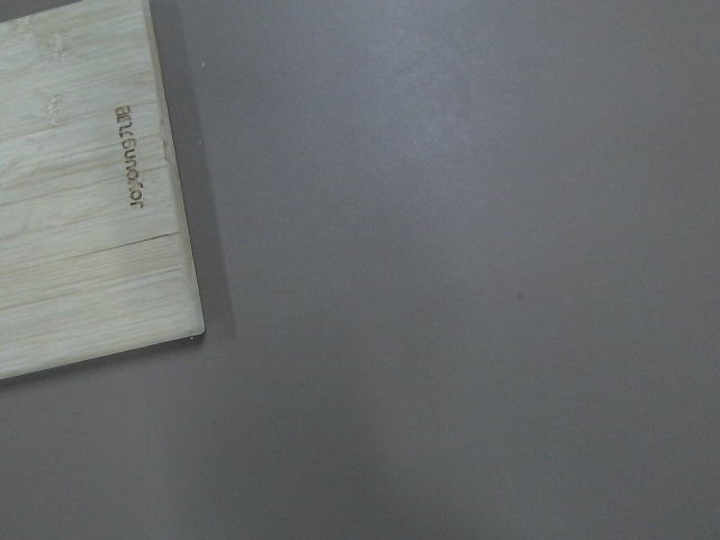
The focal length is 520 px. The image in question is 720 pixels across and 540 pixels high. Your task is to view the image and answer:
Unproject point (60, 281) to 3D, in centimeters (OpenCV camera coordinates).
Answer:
(-19.3, 0.9, 33.2)

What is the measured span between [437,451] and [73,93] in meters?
0.33

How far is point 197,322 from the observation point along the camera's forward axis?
1.073 feet

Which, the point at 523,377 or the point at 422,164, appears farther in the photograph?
the point at 422,164

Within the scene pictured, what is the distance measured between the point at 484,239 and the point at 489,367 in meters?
0.08

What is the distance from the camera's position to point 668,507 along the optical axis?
0.30 m

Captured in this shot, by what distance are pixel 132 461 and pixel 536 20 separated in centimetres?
39.0

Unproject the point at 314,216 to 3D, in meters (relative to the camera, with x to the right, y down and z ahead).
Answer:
(-0.031, -0.034, 0.342)

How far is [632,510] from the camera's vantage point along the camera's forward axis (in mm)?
305

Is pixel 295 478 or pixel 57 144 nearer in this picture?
pixel 295 478

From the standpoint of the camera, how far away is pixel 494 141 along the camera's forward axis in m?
0.34

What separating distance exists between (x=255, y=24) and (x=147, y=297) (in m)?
0.20

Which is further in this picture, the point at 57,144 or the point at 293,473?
the point at 57,144

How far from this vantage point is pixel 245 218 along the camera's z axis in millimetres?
345

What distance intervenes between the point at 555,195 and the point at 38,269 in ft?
1.10

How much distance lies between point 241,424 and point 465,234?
186mm

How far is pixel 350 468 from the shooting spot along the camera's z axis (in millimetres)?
320

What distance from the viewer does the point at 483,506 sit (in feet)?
1.02

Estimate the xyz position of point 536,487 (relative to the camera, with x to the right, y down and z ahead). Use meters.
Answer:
(0.104, 0.131, 0.310)

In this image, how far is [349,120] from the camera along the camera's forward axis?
0.35 metres

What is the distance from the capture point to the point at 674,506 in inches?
11.93
